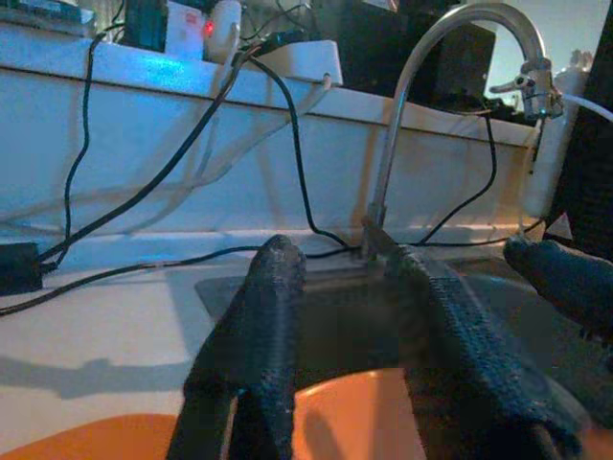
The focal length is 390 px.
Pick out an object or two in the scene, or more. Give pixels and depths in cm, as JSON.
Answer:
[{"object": "faucet", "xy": [413, 65], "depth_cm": 49.1}]

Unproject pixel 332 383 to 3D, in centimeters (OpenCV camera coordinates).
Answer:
(1.2, 8.2, 20.8)

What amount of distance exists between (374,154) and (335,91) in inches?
5.07

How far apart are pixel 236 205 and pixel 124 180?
0.138m

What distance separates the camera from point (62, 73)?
35.6 cm

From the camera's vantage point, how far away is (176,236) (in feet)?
1.548

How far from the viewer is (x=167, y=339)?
0.331 meters

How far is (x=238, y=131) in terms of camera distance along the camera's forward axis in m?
0.465

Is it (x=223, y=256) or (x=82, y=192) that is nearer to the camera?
(x=82, y=192)

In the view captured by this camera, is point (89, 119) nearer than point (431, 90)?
Yes

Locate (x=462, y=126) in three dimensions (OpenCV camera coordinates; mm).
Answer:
(247, -170, 626)

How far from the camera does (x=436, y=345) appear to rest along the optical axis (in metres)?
0.066

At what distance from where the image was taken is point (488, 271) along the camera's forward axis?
0.620m

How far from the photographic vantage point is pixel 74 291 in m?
0.377

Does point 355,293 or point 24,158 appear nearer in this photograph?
point 24,158

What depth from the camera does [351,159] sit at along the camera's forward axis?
56.6 cm

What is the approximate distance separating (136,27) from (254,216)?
259 mm
